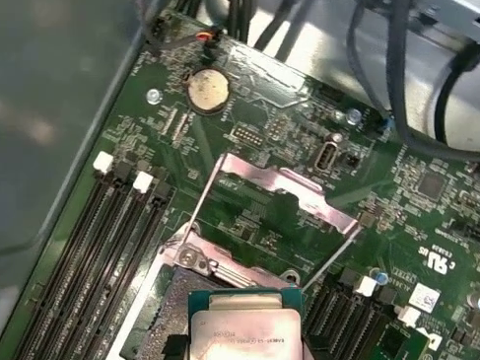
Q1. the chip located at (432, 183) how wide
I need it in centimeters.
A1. 1.2 centimeters

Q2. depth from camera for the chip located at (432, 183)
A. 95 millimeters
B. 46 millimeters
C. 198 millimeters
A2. C

